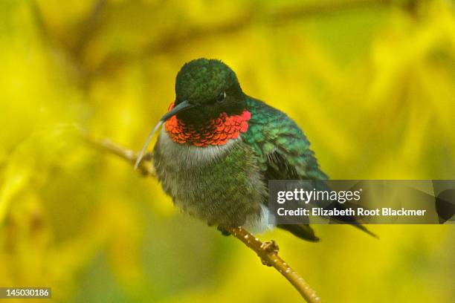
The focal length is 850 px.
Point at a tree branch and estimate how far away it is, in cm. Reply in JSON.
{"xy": [236, 232], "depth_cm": 21.4}
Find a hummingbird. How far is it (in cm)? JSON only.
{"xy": [227, 151], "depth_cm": 20.7}
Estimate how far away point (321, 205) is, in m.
0.221
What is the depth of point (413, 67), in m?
0.219
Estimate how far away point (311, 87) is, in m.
0.222
